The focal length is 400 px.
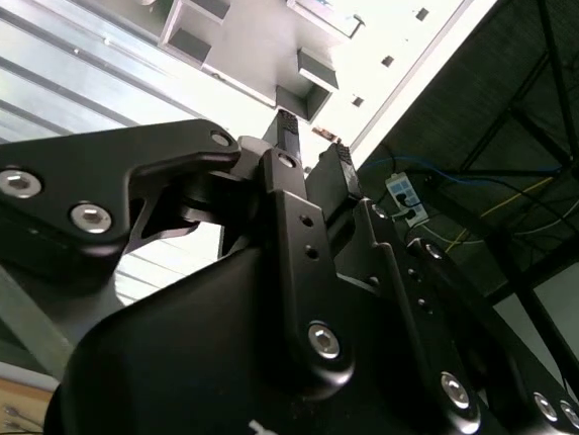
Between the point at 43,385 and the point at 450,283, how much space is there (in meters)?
1.153

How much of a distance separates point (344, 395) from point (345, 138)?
31.7cm

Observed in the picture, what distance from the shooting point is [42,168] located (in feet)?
0.240

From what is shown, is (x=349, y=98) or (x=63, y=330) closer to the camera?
(x=63, y=330)

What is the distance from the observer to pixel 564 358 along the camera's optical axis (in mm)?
1018

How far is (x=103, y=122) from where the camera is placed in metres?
0.356

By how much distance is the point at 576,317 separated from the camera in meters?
1.160

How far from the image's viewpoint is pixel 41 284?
0.068m

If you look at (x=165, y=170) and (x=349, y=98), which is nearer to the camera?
(x=165, y=170)

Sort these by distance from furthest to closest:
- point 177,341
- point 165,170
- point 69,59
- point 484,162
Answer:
point 484,162, point 69,59, point 165,170, point 177,341

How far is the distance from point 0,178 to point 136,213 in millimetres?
34

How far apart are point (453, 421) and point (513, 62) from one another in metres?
1.306

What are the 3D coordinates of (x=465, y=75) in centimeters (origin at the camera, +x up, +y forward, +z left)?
(40.6, 115.4, -50.2)

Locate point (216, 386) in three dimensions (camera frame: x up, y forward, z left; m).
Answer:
(-0.026, 0.061, 0.011)

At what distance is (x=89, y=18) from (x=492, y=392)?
34.9cm

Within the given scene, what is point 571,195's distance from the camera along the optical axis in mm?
1430

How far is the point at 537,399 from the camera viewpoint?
9.2 centimetres

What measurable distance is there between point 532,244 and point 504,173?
0.606m

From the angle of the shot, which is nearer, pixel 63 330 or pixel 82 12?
pixel 63 330

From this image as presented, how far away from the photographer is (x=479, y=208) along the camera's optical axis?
1443mm

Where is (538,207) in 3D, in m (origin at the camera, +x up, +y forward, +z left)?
(0.034, 1.449, -0.891)

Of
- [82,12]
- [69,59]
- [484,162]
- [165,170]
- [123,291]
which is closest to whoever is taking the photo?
[165,170]

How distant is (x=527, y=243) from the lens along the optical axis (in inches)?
60.78
